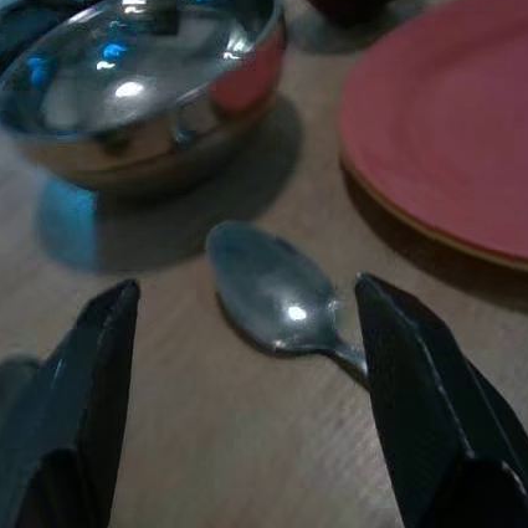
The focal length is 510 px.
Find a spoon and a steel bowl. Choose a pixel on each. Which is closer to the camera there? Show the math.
Spoon: pixel (277, 295), depth ≈ 19.8 cm
Steel bowl: pixel (164, 81), depth ≈ 32.2 cm
Depths: 19.8 < 32.2
Closer to the camera: spoon
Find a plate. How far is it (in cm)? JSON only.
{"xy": [467, 108], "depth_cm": 24.7}
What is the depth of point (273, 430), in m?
0.167
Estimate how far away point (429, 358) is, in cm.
7.6
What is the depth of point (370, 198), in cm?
23.1
